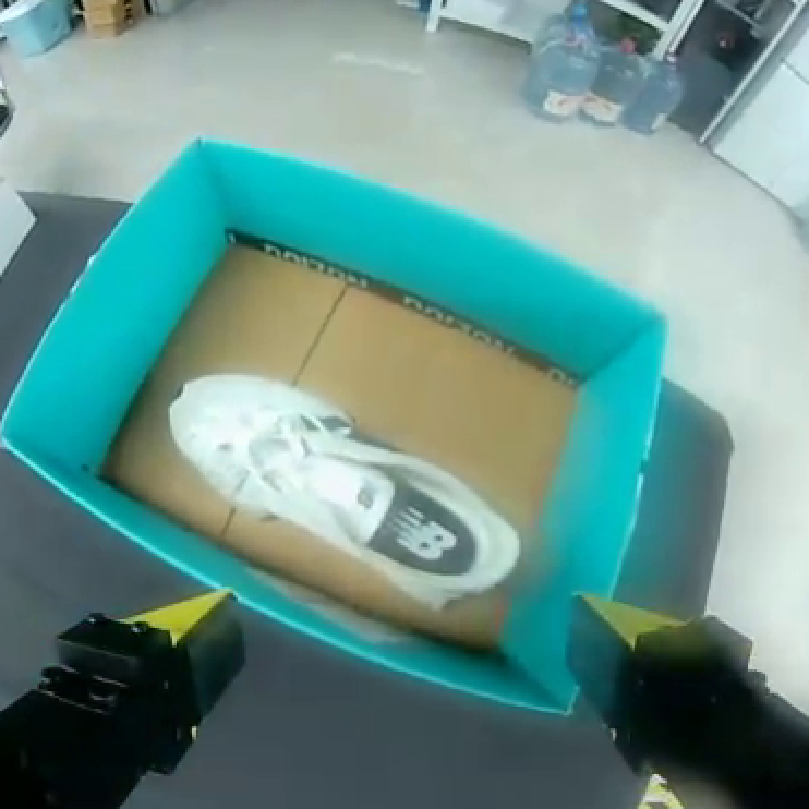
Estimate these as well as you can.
Operator: If you crop this photo a little at a time from the bottom edge, which of the teal shoebox or the shoe gets cut off first?
Robot: The shoe.
Operator: Treating the image as a 2D array with row 0 at the bottom, is the shoe in a higher-numbered row than the teal shoebox?
Robot: No.
Operator: Which appears later when sweeping across the photo from right to left, the teal shoebox or the shoe?
Robot: The shoe.
Operator: In a mirror-image copy of this photo, is the teal shoebox to the right or left of the shoe?
Robot: Left.
